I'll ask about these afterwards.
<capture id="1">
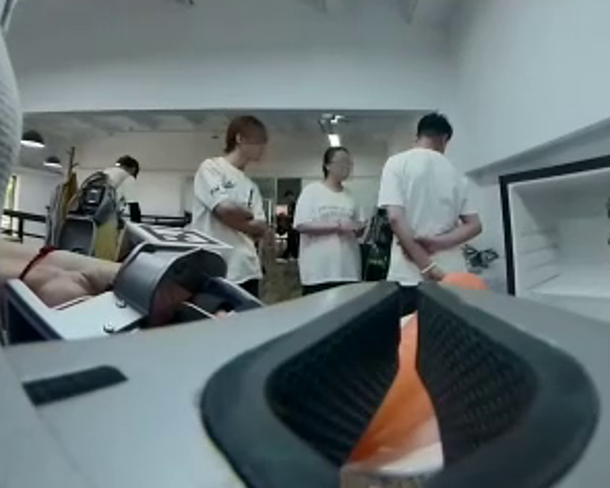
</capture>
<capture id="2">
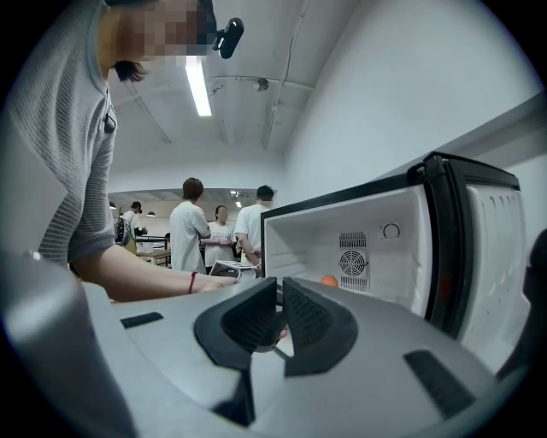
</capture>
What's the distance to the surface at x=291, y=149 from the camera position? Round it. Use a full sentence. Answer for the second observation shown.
The estimated depth of the surface at x=291, y=149 from the camera is 7 ft.
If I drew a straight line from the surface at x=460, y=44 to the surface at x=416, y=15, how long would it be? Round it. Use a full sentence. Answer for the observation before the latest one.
Measured in 3D, the distance from the surface at x=460, y=44 to the surface at x=416, y=15 is 2 ft.
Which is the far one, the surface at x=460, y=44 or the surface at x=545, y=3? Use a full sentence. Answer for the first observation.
Of the pair the surface at x=460, y=44 and the surface at x=545, y=3, the one farther out is the surface at x=460, y=44.
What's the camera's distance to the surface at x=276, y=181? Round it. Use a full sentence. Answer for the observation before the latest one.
Judging by eye, the surface at x=276, y=181 is 15 ft from the camera.
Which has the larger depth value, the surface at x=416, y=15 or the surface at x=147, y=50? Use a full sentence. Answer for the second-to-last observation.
Depth comparison of the surface at x=416, y=15 and the surface at x=147, y=50: the farther is the surface at x=147, y=50.
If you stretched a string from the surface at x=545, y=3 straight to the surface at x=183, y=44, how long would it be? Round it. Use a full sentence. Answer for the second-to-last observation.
Between the surface at x=545, y=3 and the surface at x=183, y=44, the distance is 11 ft.
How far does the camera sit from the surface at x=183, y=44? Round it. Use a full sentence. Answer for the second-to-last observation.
The depth of the surface at x=183, y=44 is 9 ft.
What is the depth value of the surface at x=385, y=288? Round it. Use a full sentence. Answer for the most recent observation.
The surface at x=385, y=288 lies at roughly 1 ft from the camera.
